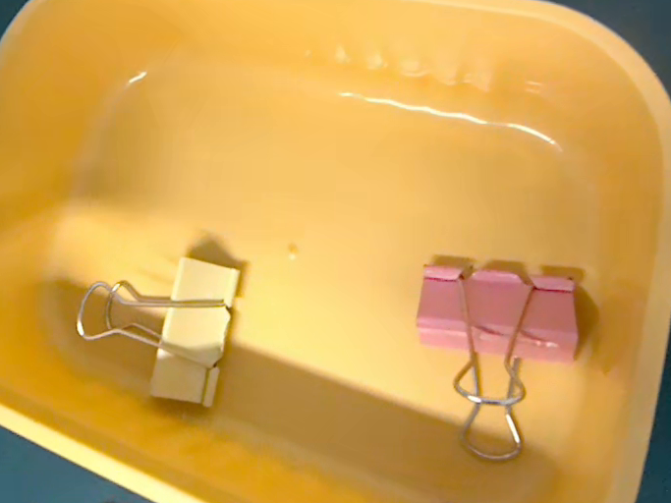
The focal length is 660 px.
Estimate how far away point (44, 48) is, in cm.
27.9
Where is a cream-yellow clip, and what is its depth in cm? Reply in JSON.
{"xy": [198, 304], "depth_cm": 27.0}
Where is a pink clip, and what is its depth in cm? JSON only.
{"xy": [500, 292], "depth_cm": 23.8}
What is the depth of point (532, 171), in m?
0.255
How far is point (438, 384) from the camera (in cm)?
24.3
